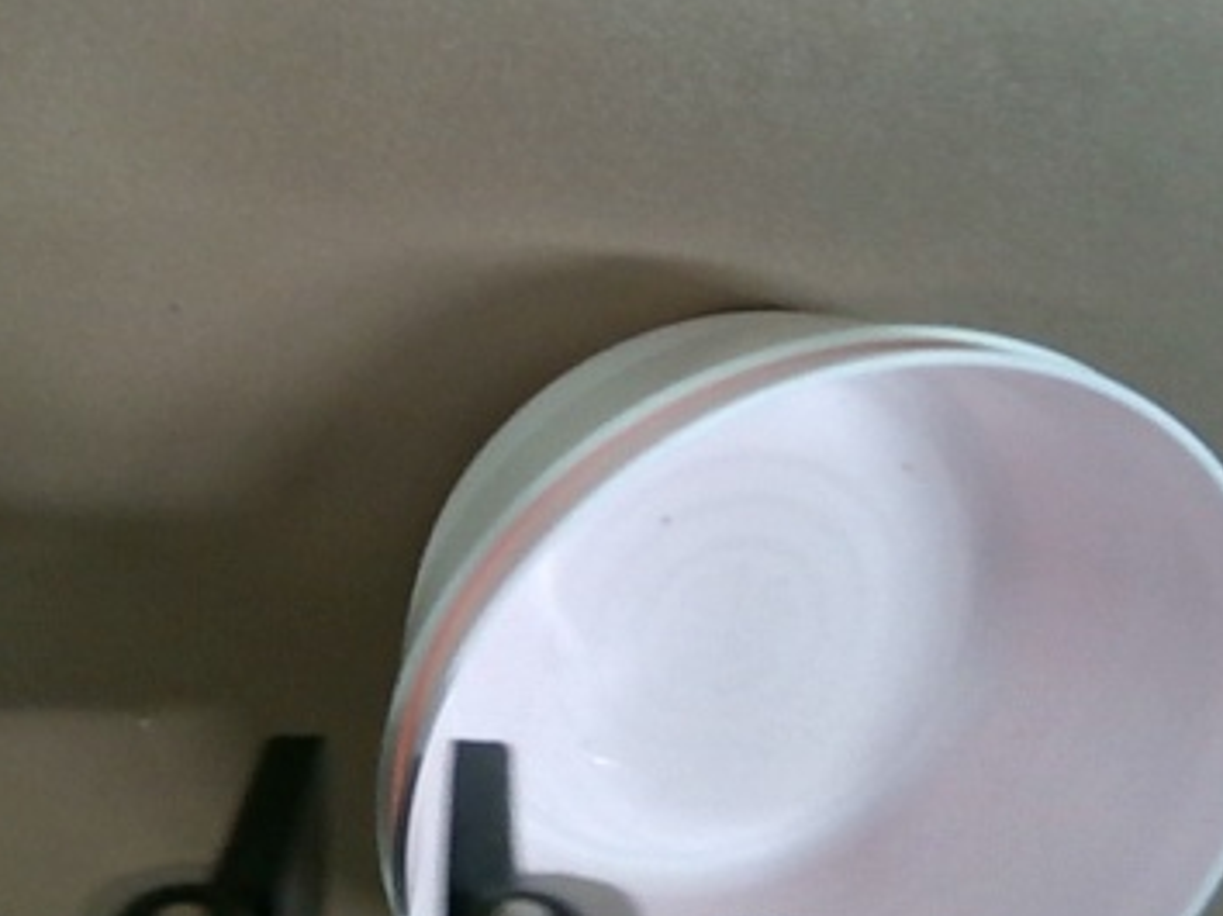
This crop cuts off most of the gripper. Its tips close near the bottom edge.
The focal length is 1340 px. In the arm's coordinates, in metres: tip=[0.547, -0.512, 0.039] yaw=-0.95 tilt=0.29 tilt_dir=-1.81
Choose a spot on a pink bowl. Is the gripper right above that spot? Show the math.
Pink bowl: at (872, 665)
Where the gripper would land: (386, 874)
Gap right in the image ≈ 0.078 m
Gap up in the image ≈ 0.003 m
Image right, in the arm's axes = (cos(yaw), sin(yaw)) = (cos(-0.95), sin(-0.95)) = (0.582, -0.813)
Image up, in the arm's axes = (-sin(yaw), cos(yaw)) = (0.813, 0.582)
Move = gap right × image right + gap up × image up = 0.078 × (0.582, -0.813) + 0.003 × (0.813, 0.582) = (0.048, -0.062) m
New position = tip + move = (0.547, -0.512) + (0.048, -0.062) = (0.595, -0.574) m
Distance to move = √(0.048² + (-0.062)²) = 0.078 m
Lined up (within 0.02 m)? 0.078 ≥ 0.02, so no
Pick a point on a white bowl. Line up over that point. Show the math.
White bowl: at (495, 506)
Where the gripper would land: (386, 874)
Gap right in the image ≈ 0.017 m
Gap up in the image ≈ 0.042 m
Image right, in the arm's axes = (cos(yaw), sin(yaw)) = (cos(-0.95), sin(-0.95)) = (0.582, -0.813)
Image up, in the arm's axes = (-sin(yaw), cos(yaw)) = (0.813, 0.582)
Move = gap right × image right + gap up × image up = 0.017 × (0.582, -0.813) + 0.042 × (0.813, 0.582) = (0.044, 0.011) m
New position = tip + move = (0.547, -0.512) + (0.044, 0.011) = (0.591, -0.501) m
Distance to move = √(0.044² + 0.011²) = 0.045 m
Lined up before moving (within 0.02 m)? 0.045 ≥ 0.02, so no
